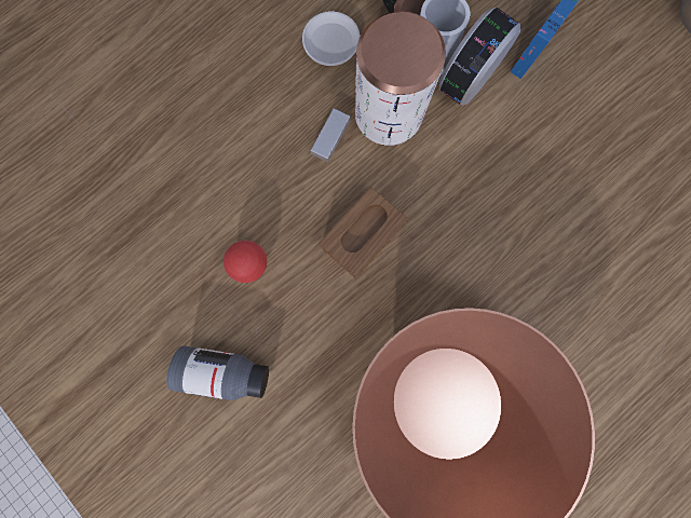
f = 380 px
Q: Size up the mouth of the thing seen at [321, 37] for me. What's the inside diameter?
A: approximately 6.1 centimetres
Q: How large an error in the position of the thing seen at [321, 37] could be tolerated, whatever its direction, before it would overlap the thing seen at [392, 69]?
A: approximately 3.7 centimetres
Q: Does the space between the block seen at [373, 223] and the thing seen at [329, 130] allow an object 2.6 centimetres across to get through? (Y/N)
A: Y
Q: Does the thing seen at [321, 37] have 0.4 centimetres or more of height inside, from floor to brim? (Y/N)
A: Y
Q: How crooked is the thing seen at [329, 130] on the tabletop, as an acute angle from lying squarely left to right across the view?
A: approximately 63°
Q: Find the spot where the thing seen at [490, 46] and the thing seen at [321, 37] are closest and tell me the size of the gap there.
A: approximately 10.0 centimetres
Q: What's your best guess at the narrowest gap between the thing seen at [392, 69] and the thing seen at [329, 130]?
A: approximately 0.5 centimetres
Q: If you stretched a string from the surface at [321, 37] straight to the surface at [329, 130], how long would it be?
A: approximately 11.5 centimetres
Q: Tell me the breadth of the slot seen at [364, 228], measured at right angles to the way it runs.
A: approximately 2.3 centimetres
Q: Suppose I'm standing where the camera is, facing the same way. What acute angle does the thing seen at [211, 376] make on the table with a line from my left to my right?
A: approximately 9°
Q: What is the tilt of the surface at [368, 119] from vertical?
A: approximately 0°
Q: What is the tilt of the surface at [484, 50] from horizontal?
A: approximately 26°
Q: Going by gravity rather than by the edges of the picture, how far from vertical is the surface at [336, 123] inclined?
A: approximately 90°
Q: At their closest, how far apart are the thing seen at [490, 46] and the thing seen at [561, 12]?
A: approximately 1.4 centimetres
